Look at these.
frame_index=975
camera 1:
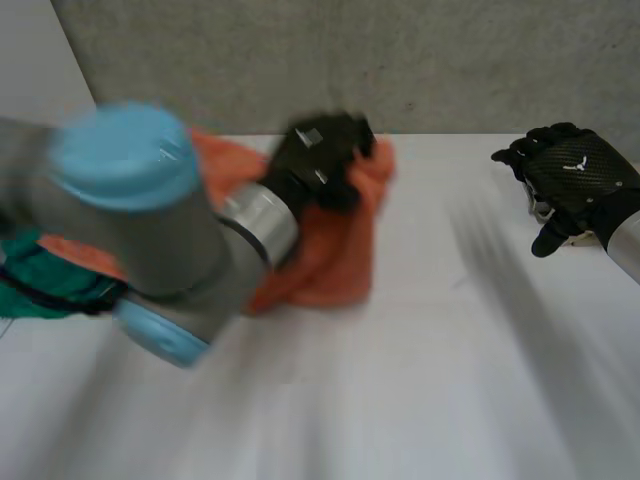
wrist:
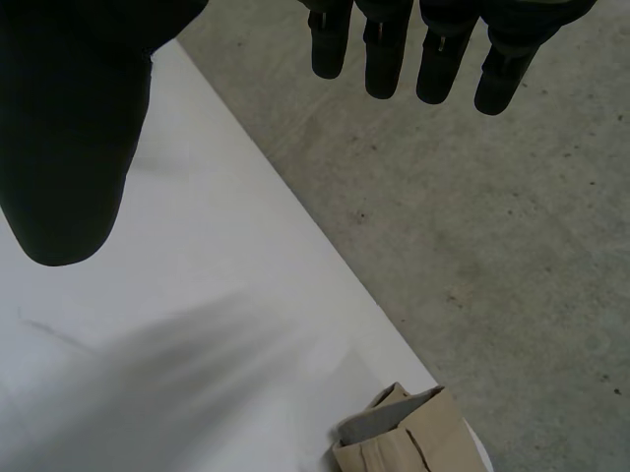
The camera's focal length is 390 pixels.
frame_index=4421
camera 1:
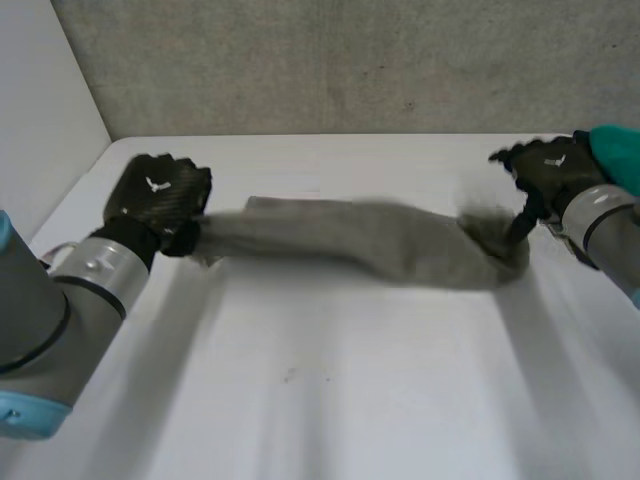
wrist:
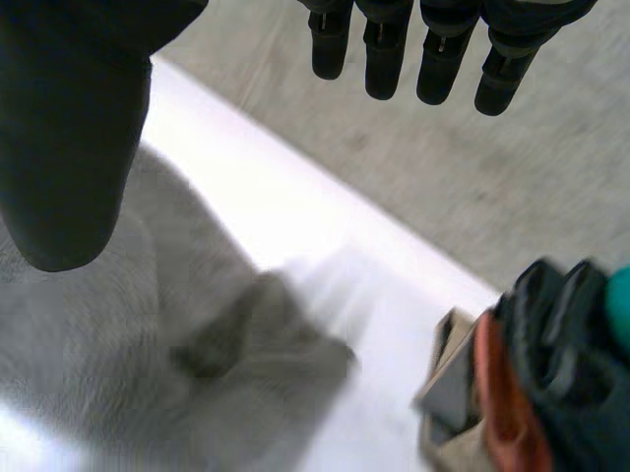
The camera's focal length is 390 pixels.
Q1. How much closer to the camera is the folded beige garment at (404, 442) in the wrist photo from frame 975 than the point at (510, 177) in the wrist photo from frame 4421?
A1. 25.4 centimeters

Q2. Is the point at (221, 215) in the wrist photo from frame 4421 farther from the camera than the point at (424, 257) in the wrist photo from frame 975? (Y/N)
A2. N

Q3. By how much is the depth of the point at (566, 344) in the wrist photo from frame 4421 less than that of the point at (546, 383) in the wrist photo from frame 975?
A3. 34.9 centimeters

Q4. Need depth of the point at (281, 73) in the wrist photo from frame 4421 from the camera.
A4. 63.0 centimeters

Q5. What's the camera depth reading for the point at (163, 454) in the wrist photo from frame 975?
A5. 24.2 centimeters

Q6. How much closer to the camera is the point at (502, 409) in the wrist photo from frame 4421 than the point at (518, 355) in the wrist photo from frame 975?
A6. 35.9 centimeters

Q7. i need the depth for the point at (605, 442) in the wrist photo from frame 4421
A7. 18.9 centimeters

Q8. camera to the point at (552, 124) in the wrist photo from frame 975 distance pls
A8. 55.5 centimeters

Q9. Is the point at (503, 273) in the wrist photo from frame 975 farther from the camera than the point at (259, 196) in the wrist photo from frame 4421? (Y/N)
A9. Y

